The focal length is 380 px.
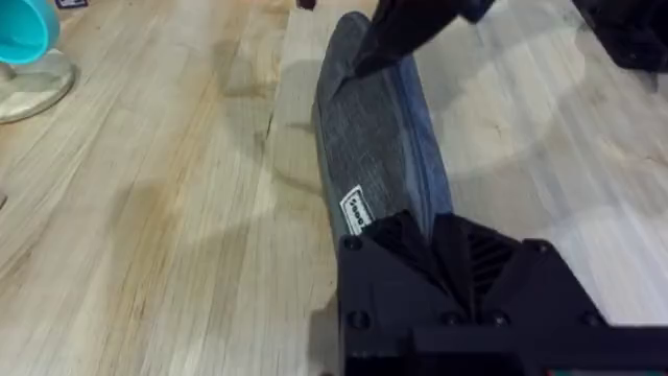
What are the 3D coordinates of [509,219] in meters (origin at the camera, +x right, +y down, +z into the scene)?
(0.138, 0.022, 0.294)

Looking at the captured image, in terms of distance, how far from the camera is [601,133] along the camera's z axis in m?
0.364

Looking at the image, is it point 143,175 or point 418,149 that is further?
point 143,175

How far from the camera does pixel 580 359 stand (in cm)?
8.5

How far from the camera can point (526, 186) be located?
0.316 metres

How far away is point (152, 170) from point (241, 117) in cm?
8.7

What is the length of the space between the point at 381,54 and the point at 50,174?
25.6 centimetres

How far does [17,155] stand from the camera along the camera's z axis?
0.291 m

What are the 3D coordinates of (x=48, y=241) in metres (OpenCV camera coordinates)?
(-0.187, 0.033, 0.252)

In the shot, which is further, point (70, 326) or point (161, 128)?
point (161, 128)

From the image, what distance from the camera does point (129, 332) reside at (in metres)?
0.222

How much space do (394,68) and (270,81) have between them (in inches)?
6.85

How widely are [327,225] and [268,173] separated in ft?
0.212

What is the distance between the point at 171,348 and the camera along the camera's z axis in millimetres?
219

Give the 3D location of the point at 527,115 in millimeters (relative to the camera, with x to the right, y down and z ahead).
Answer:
(191, -74, 370)

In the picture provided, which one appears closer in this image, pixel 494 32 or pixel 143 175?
pixel 143 175

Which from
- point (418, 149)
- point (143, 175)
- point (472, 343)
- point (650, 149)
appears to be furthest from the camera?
point (650, 149)

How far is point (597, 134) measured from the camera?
0.362 metres

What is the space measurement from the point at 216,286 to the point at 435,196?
0.147m

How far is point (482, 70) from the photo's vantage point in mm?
408

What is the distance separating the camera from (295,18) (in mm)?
439

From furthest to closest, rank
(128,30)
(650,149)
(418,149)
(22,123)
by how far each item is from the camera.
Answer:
1. (128,30)
2. (650,149)
3. (22,123)
4. (418,149)

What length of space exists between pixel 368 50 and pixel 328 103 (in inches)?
3.06
